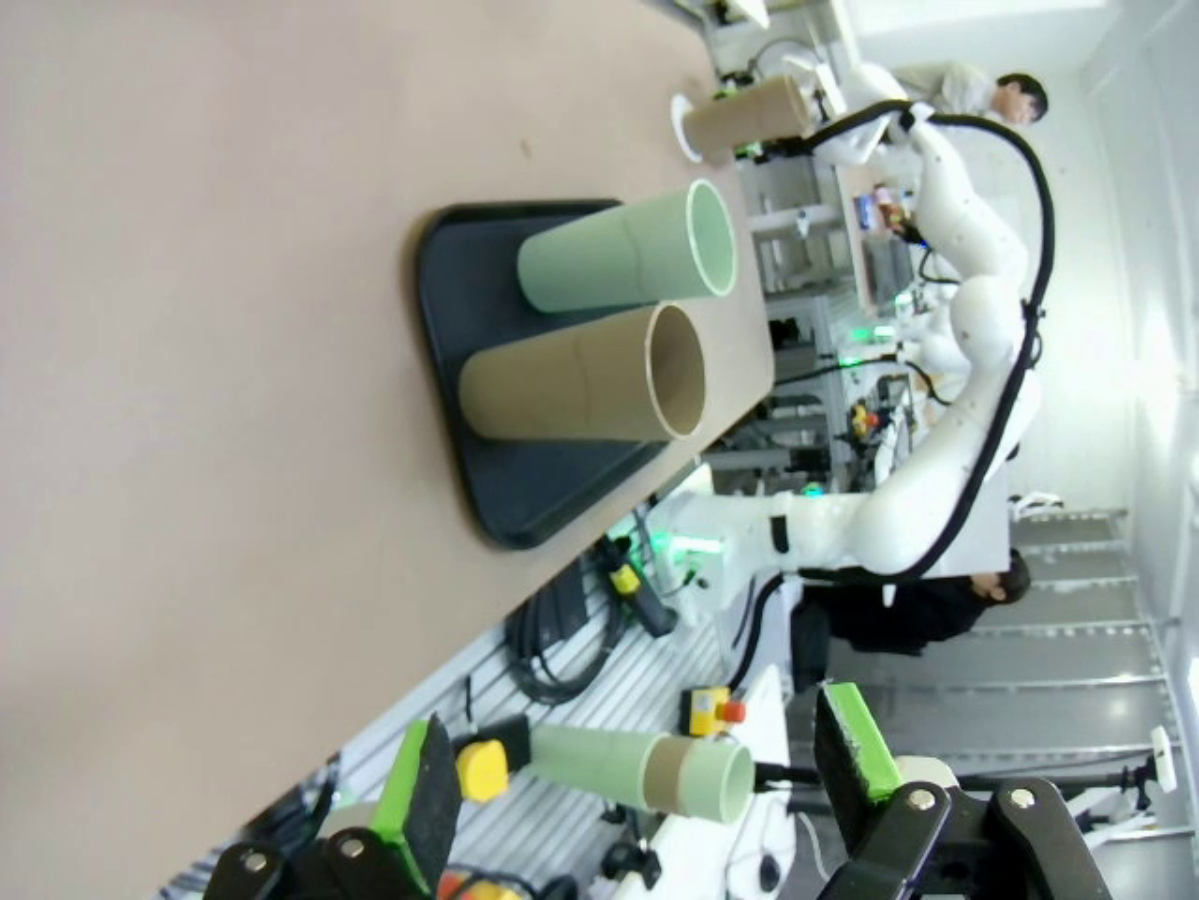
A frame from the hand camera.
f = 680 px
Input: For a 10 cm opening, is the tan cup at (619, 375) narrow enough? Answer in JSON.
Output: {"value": true}
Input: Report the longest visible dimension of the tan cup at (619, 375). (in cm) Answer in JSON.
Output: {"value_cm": 16.6}
